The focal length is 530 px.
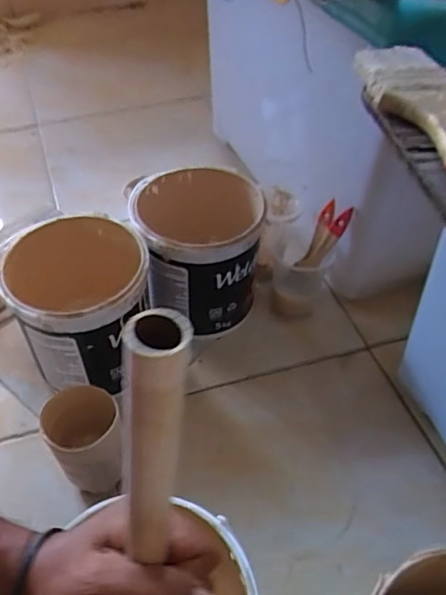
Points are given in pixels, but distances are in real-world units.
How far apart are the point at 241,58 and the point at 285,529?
931 millimetres

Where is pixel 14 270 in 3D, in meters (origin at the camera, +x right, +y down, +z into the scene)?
(-0.320, -0.042, 0.804)

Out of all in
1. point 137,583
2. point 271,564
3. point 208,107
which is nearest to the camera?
point 137,583

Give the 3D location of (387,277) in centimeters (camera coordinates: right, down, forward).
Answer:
(24.2, -2.7, 81.8)

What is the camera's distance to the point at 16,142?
119.1 cm

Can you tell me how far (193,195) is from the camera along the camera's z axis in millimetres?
806

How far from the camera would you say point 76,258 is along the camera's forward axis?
0.772 m

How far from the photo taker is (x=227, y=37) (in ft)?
3.626

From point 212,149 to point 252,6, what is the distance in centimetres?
27.3

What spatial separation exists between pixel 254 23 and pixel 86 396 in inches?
31.37

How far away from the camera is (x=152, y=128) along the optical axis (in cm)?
122.5

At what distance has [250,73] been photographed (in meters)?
1.182

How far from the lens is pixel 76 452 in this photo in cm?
56.1

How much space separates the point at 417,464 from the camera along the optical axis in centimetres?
67.7

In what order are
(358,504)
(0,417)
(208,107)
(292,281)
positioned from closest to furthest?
1. (358,504)
2. (0,417)
3. (292,281)
4. (208,107)

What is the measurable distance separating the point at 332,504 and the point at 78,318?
0.377 meters

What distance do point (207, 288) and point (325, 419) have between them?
0.780ft

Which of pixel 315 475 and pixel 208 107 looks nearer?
pixel 315 475

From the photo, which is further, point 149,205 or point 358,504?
point 149,205

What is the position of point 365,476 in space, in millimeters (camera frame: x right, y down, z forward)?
(177, 225, 666)

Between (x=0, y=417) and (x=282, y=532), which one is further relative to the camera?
(x=0, y=417)

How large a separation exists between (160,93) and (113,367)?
882 millimetres

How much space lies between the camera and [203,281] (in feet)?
2.354
